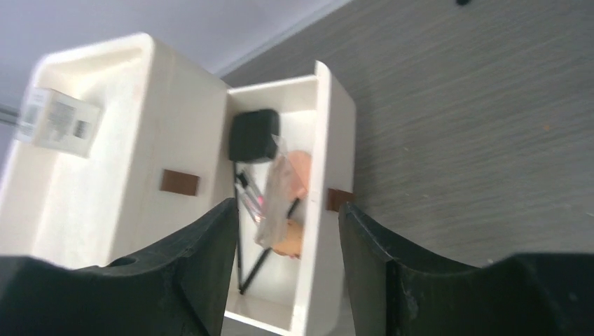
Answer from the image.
Input: Can you tell how far the point at (401,323) is from the camera?
(a) 4 centimetres (b) 10 centimetres (c) 7 centimetres
Output: c
Input: Distance from camera to the point at (134,120): does it exceed 41 centimetres?
(a) No (b) Yes
Output: a
Input: Answer this for the image: the point at (277,312) closer to the camera than the point at (197,61)?
(a) No (b) Yes
Output: b
Input: Estimate depth: the point at (593,119).
(a) 15 centimetres (b) 55 centimetres (c) 104 centimetres (d) 29 centimetres
Output: d
Input: Say the depth of the point at (351,33).
(a) 408 centimetres (b) 46 centimetres (c) 95 centimetres (d) 197 centimetres
Output: b
